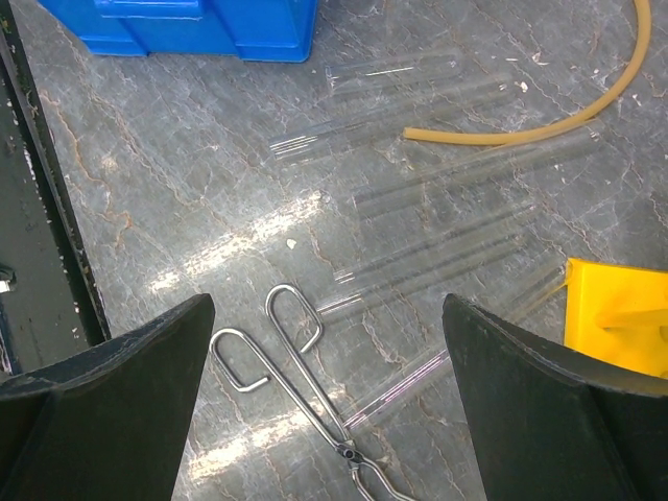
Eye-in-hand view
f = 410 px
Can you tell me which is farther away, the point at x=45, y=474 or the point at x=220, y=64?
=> point at x=220, y=64
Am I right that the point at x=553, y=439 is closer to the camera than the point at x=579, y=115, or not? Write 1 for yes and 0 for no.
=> 1
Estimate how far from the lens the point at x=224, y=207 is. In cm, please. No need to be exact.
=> 31
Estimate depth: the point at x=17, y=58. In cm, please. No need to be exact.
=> 35
